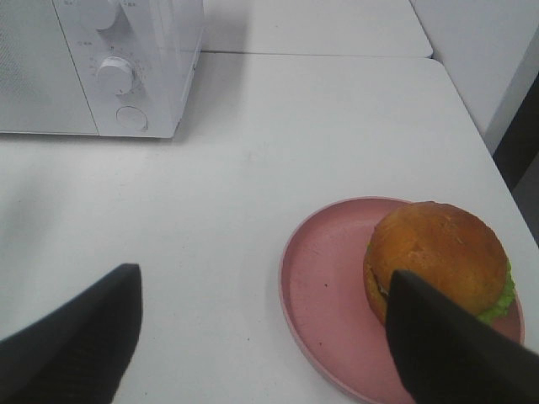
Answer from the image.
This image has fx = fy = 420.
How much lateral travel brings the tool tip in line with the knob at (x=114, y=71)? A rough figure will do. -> left: 15 cm
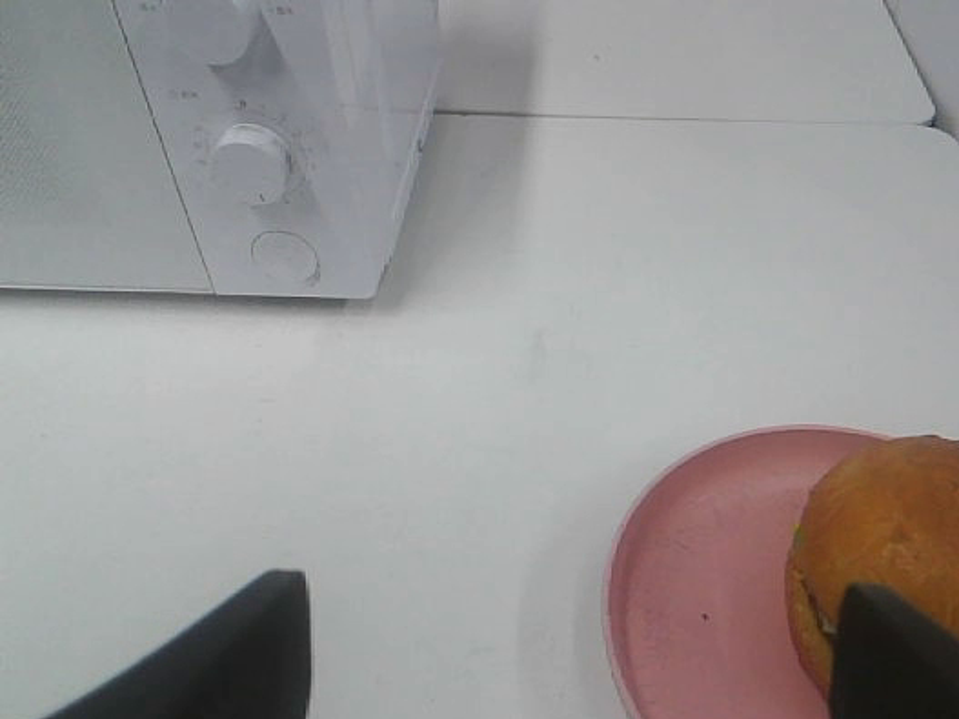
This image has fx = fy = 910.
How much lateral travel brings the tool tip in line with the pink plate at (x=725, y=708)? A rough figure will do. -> right: 6 cm
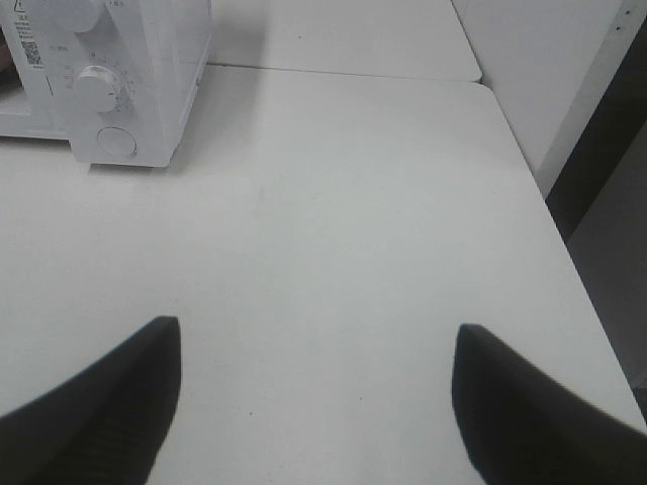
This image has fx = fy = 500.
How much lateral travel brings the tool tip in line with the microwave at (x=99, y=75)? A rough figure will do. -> left: 18 cm
